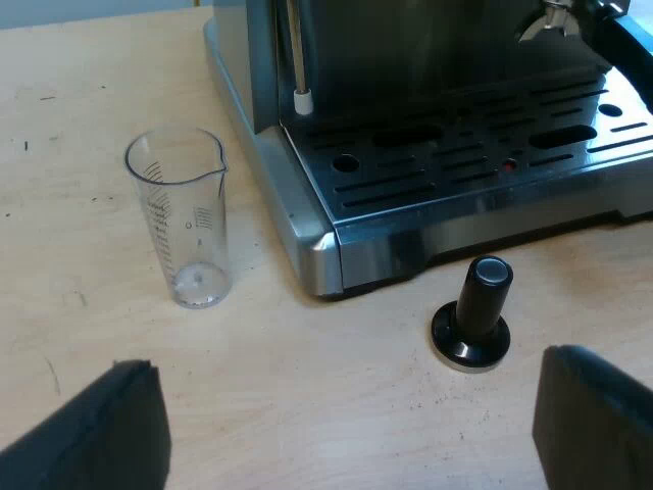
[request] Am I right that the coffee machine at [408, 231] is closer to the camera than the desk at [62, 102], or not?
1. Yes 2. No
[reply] 1
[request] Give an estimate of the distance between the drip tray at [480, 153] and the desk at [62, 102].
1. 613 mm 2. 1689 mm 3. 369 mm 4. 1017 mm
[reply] 3
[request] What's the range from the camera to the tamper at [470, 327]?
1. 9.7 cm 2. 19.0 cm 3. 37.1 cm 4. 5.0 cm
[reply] 3
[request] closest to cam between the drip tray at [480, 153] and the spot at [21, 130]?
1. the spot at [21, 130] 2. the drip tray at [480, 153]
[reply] 2
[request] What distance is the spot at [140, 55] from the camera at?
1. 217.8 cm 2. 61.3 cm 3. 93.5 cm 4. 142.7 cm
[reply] 2
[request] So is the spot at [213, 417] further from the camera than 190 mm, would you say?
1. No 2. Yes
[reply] 2
